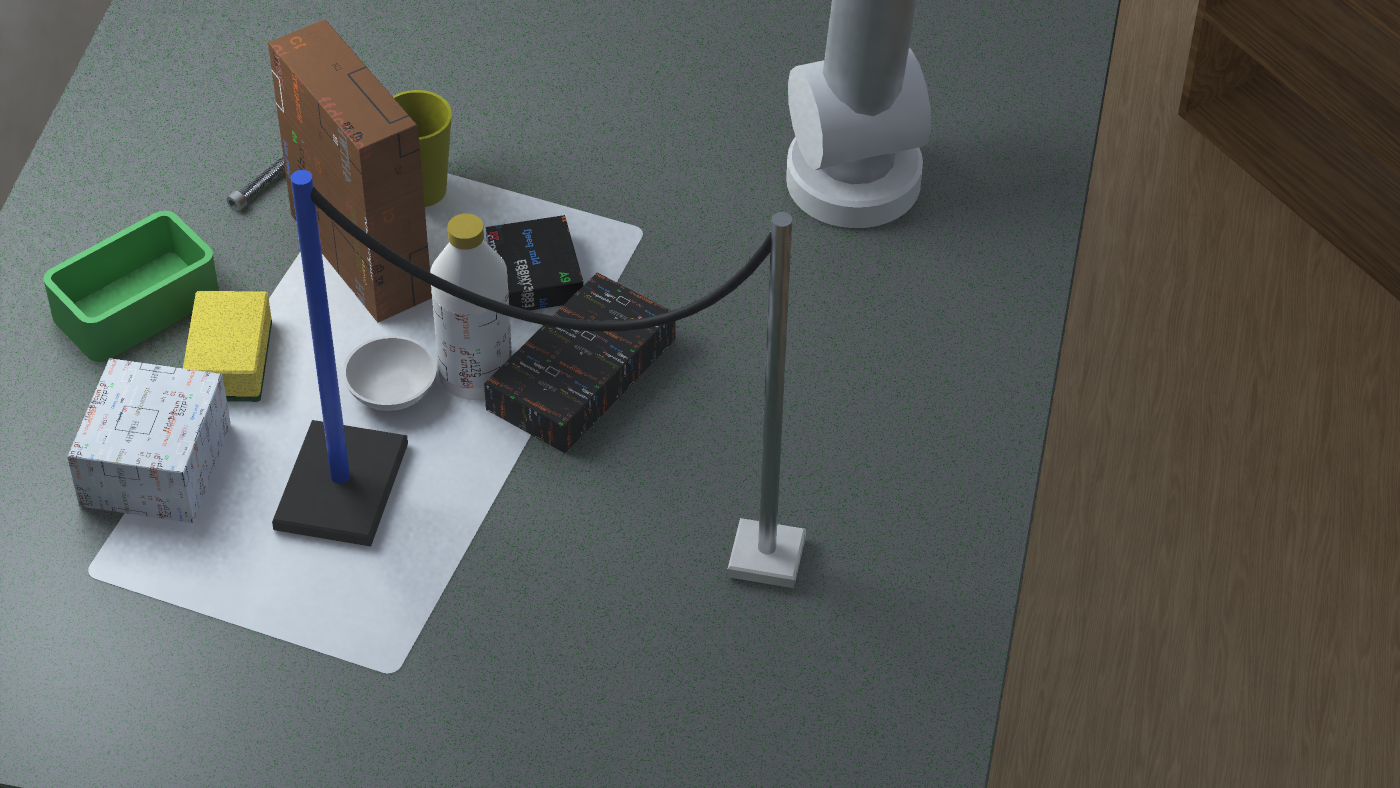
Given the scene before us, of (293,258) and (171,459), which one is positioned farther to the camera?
(293,258)

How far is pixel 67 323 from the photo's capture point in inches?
99.35

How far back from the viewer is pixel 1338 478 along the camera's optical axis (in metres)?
3.55

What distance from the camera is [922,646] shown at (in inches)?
91.51

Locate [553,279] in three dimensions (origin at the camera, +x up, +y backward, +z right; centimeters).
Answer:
(10.3, -255.7, -13.2)

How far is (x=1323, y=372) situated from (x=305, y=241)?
184.6cm

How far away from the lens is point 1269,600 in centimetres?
342.1

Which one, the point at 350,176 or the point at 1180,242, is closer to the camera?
the point at 350,176

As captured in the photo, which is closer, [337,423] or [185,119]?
[337,423]

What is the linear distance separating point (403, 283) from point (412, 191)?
107 millimetres

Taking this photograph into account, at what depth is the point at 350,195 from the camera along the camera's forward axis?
8.101ft

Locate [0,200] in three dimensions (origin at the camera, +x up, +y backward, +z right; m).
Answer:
(0.207, -3.035, -0.747)

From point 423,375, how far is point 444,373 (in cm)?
2.3

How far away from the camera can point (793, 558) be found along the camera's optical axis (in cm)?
236.4

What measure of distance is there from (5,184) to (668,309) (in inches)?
35.29

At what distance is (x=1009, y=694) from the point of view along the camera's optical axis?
3.32m

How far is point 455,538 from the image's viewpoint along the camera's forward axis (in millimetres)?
2393
